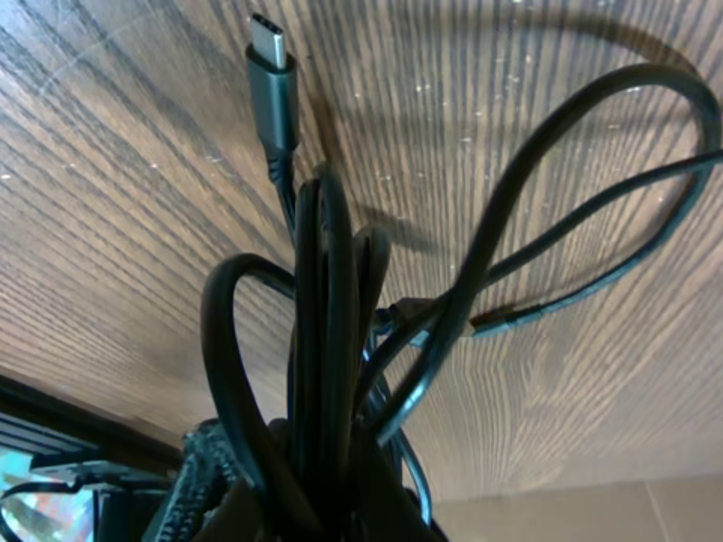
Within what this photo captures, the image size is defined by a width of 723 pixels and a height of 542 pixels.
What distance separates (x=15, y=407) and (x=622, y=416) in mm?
465

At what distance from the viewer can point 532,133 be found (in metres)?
0.15

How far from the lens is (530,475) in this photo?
0.68 metres

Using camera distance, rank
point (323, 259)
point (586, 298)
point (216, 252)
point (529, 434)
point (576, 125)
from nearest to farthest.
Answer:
point (323, 259), point (576, 125), point (216, 252), point (586, 298), point (529, 434)

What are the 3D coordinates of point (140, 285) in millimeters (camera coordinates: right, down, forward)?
(-91, 6, 195)

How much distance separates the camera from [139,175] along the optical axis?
0.473ft

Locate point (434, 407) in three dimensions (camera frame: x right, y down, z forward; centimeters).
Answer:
(5.4, 10.3, 37.3)

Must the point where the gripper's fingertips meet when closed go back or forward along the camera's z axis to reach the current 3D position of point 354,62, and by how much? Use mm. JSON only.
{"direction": "forward", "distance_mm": 25}

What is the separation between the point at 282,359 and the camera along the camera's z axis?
26.9 centimetres

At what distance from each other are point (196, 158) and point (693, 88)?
0.14 metres

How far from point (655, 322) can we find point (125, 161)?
10.65 inches

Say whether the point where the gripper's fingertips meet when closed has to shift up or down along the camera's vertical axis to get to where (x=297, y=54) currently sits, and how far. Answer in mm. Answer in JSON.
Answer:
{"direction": "up", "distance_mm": 86}

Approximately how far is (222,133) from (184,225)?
0.04m

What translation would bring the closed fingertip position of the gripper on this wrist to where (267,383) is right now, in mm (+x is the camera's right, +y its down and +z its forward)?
(-50, 35, 203)

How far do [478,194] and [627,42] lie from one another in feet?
0.19

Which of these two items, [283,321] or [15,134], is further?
[283,321]

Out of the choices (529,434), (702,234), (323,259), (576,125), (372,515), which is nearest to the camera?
(372,515)

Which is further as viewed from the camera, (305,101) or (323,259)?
(305,101)

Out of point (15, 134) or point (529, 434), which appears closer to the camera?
point (15, 134)

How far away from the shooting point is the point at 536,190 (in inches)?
6.67

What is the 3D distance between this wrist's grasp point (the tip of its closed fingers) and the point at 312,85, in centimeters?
8.7

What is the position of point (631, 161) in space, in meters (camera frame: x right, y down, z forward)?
(0.086, -0.035, 0.162)

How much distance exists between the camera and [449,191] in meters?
0.17

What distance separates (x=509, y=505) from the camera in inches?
32.63

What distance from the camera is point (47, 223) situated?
0.16 metres

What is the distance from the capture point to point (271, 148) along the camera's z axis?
0.13m

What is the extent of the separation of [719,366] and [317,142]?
0.34 m
